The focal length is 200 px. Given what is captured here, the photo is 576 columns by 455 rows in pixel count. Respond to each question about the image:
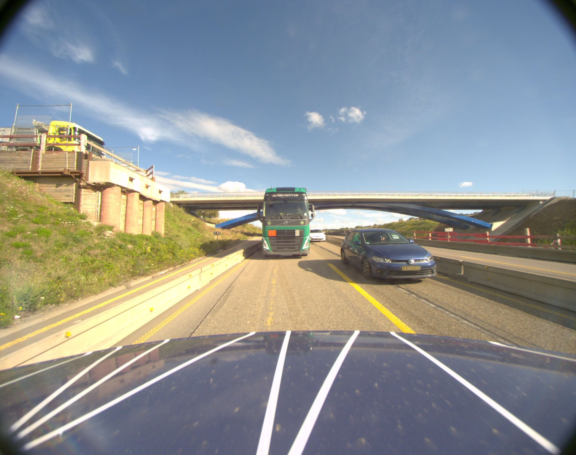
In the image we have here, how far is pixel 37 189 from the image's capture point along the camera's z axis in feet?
37.8

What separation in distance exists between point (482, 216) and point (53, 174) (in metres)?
73.8

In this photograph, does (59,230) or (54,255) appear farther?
(59,230)

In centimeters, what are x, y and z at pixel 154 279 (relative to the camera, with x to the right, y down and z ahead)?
(-458, 169, 686)

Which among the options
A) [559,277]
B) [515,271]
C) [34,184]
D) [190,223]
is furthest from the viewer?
[190,223]

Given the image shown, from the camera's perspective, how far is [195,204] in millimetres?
41387

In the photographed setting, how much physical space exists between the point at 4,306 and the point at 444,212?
54.7 m

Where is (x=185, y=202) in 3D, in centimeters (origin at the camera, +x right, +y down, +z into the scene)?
(-2064, -547, 4017)

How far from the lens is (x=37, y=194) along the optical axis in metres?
11.3

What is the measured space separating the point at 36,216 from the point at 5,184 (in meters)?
2.95

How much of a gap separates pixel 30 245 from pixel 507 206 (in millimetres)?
70065

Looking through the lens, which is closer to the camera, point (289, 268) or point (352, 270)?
point (352, 270)

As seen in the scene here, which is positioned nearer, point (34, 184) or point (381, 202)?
point (34, 184)

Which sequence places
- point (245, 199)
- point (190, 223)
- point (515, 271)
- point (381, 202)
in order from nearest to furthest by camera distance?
1. point (515, 271)
2. point (190, 223)
3. point (245, 199)
4. point (381, 202)

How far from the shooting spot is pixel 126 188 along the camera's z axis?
12931mm

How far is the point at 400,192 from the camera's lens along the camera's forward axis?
4028cm

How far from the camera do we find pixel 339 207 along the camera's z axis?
156 feet

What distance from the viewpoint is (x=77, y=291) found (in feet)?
16.5

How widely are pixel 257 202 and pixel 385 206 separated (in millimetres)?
27503

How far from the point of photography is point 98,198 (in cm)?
1190

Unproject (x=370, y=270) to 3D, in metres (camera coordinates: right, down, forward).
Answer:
(2.41, 1.19, 5.98)

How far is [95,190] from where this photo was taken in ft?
38.8

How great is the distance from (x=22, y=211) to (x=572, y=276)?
824 inches
